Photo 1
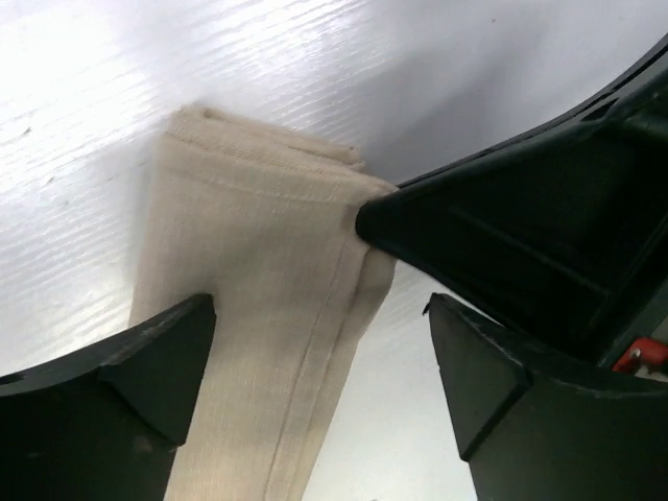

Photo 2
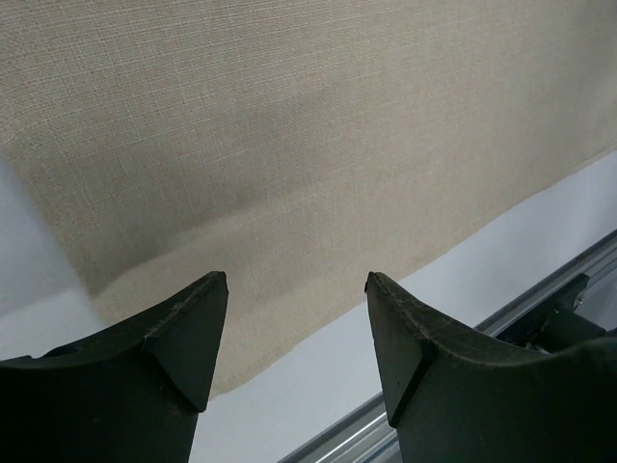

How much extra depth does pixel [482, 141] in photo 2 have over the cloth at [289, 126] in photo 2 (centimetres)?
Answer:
8.5cm.
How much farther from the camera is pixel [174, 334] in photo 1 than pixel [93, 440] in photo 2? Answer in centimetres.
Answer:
6.0cm.
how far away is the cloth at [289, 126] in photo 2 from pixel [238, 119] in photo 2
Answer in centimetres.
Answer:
2.4cm.
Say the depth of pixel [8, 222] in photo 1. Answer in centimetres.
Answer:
14.1cm.
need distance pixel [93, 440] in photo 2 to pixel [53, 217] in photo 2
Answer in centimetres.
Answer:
9.7cm.
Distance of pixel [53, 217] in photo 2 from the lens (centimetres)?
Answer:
13.1cm.
